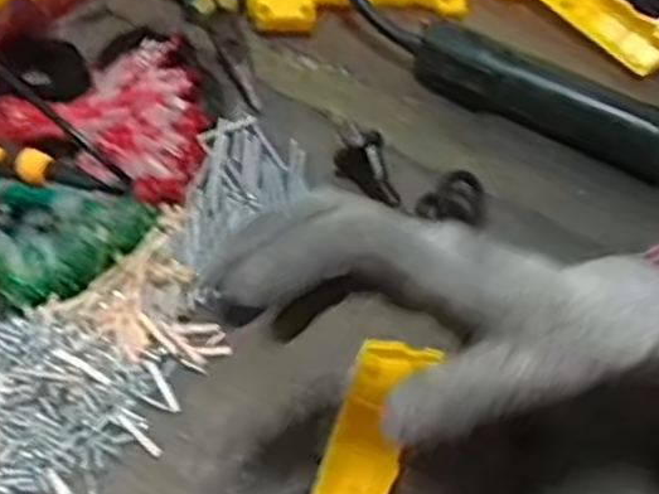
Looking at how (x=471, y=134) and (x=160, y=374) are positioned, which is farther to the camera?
(x=471, y=134)

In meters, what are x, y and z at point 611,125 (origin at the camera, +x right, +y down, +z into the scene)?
(0.183, -0.079, 0.567)

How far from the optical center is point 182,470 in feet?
1.462

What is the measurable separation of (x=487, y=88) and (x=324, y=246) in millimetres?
330

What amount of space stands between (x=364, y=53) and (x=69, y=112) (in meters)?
0.210

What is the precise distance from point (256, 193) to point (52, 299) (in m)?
0.136

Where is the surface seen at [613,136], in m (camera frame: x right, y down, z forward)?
(0.185, -0.072, 0.571)

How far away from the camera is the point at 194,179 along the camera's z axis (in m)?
0.554

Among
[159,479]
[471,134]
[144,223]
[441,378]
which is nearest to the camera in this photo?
[441,378]

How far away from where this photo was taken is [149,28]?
0.629 meters

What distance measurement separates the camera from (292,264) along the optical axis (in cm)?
29.1

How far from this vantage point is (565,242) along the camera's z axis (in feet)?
1.781

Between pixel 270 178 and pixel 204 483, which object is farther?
pixel 270 178

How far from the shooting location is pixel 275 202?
0.541 meters

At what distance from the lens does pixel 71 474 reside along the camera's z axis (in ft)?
1.440

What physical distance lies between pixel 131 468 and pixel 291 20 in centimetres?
32.8

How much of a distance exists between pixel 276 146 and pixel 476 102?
0.141 meters

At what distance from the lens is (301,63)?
616mm

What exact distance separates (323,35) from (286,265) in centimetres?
37.4

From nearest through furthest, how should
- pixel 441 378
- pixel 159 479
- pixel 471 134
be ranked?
pixel 441 378 → pixel 159 479 → pixel 471 134

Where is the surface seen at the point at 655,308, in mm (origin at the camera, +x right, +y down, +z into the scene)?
(130, 24, 349)

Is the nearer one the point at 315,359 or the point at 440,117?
the point at 315,359

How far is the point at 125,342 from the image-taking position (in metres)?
0.476
